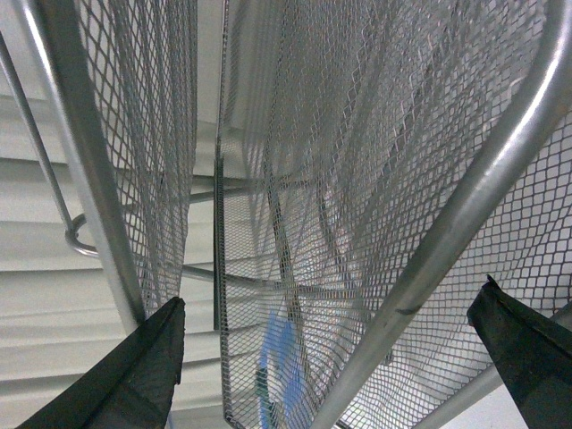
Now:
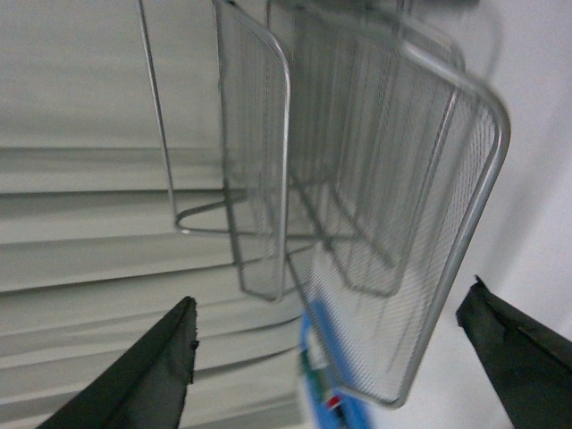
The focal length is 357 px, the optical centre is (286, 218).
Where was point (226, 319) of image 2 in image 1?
hidden
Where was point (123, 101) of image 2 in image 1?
out of view
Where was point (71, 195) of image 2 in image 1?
out of view
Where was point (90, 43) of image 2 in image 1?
out of view
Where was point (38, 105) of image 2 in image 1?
out of view
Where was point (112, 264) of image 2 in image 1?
out of view
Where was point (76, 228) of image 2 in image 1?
out of view
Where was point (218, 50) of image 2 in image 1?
out of view
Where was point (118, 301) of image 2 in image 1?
out of view
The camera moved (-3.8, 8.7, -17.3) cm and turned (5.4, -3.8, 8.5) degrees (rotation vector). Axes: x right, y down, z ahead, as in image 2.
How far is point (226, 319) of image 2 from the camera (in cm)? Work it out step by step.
Match in image 1: hidden, so can't triangulate
Depth by eye ≈ 79.4 cm
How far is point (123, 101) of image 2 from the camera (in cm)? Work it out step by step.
Match in image 1: out of view, so can't triangulate
Depth by eye ≈ 48.7 cm
